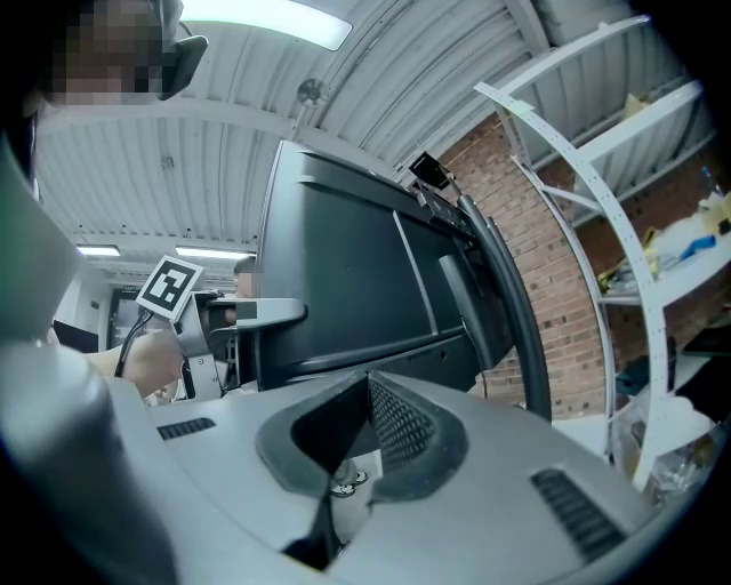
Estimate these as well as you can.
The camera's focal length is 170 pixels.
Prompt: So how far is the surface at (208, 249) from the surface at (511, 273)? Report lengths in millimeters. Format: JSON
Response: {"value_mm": 3047}

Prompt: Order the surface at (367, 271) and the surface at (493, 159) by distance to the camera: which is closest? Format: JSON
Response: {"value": "surface at (367, 271)"}

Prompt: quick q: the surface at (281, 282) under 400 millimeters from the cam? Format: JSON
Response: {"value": true}

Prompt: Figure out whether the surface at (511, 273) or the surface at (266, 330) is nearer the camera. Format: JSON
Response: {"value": "surface at (266, 330)"}

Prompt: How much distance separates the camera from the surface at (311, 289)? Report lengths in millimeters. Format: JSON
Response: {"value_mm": 195}

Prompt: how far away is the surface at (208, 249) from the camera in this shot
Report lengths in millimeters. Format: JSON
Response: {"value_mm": 1873}

